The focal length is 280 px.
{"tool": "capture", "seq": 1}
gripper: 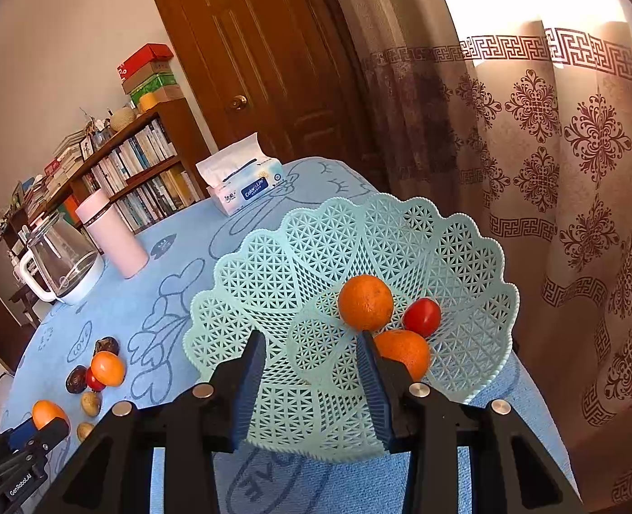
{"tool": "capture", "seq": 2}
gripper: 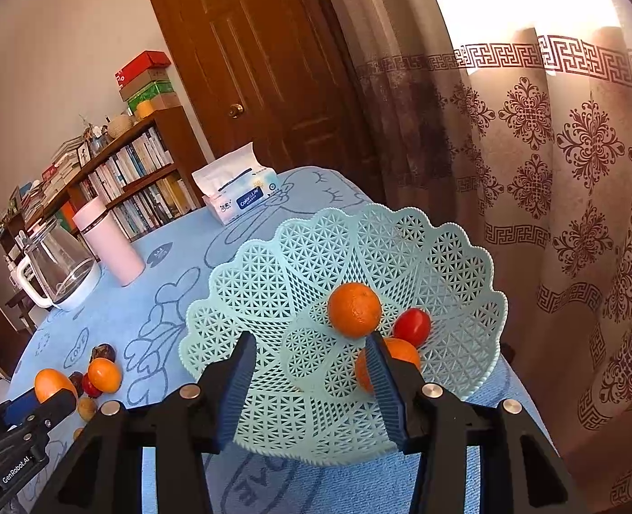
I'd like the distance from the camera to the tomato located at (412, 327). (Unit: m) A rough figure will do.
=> 0.17 meters
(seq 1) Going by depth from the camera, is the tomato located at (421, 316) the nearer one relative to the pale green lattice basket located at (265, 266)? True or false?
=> true
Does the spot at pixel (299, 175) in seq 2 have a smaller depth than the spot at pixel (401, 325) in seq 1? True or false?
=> false
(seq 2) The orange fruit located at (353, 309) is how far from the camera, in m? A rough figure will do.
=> 0.18 meters
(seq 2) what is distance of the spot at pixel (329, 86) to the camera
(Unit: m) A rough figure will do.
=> 1.09 meters
